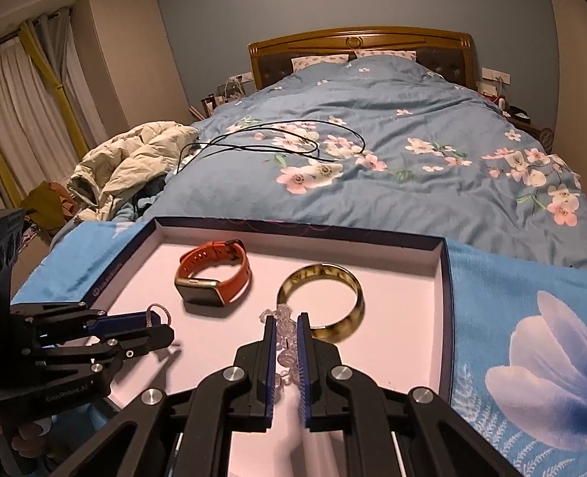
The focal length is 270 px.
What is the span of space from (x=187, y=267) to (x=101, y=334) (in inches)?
3.95

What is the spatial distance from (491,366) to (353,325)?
10.2 cm

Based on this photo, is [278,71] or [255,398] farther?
[278,71]

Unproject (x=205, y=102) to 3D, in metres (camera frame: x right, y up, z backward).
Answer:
(-0.793, 1.276, -2.119)

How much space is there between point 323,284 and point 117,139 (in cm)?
100.2

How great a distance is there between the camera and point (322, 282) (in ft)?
0.660

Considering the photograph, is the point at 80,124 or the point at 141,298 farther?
the point at 80,124

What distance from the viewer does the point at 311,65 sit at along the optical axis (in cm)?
163.1

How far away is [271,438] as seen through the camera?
0.385ft

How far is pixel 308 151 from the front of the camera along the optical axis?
1.991ft

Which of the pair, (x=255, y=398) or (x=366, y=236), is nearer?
(x=255, y=398)

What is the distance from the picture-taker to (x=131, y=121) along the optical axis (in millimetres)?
1923

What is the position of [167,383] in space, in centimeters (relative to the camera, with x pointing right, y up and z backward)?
(-9.0, -10.3, -15.2)

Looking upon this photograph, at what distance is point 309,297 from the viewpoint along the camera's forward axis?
0.630ft

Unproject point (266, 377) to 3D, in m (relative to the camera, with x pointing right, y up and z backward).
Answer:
(-0.008, -0.043, -0.073)

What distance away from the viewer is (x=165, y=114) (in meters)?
2.273

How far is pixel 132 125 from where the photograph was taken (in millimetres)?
1940

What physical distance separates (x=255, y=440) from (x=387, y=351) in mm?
98

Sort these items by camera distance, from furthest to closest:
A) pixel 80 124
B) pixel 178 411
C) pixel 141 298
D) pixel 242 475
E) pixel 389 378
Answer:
pixel 80 124, pixel 141 298, pixel 389 378, pixel 242 475, pixel 178 411

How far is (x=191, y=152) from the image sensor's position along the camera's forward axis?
910mm

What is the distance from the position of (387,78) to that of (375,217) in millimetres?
1242

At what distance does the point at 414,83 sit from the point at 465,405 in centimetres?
157.1

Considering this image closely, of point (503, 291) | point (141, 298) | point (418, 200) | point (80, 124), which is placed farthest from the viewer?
point (80, 124)
